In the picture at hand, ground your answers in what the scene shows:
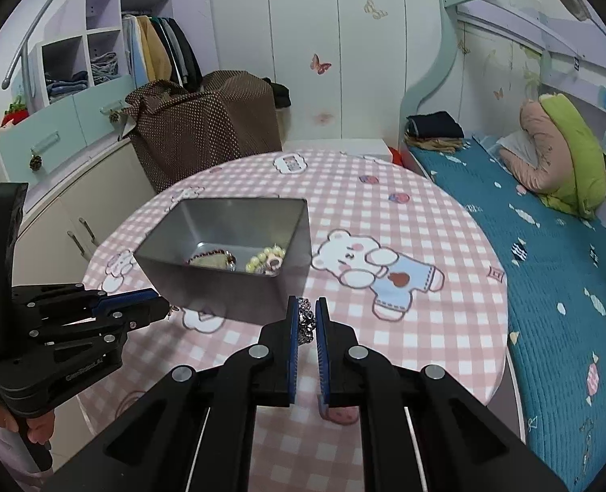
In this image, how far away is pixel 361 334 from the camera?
7.33 inches

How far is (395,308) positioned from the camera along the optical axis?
20.0 centimetres

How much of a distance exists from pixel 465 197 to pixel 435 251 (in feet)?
2.56

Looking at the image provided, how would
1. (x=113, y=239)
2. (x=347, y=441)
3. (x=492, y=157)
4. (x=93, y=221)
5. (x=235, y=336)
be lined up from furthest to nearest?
(x=492, y=157), (x=93, y=221), (x=113, y=239), (x=235, y=336), (x=347, y=441)

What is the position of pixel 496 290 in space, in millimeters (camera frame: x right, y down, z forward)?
(195, 45, 192)

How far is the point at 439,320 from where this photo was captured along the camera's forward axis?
18.3 cm

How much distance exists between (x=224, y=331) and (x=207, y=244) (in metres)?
0.12

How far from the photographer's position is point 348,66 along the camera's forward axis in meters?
1.15

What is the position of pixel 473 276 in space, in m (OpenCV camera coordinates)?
(0.175, 0.032, 0.210)

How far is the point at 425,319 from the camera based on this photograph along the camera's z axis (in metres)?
0.19

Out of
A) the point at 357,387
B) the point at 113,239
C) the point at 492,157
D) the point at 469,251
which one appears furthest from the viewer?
the point at 492,157

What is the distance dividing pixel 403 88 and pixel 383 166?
1.21m

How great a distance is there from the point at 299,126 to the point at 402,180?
1266mm

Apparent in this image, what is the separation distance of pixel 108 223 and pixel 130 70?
73.6cm

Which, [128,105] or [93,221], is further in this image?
[128,105]

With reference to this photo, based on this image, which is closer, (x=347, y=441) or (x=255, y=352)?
(x=255, y=352)

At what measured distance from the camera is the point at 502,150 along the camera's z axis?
988mm

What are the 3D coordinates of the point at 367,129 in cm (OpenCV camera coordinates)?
(40.4, -73.1, 140.8)

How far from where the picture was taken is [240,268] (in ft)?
0.83

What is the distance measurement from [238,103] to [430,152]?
981mm

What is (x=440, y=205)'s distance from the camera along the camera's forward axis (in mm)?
307

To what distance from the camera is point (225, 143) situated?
787mm

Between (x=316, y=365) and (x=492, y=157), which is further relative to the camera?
(x=492, y=157)
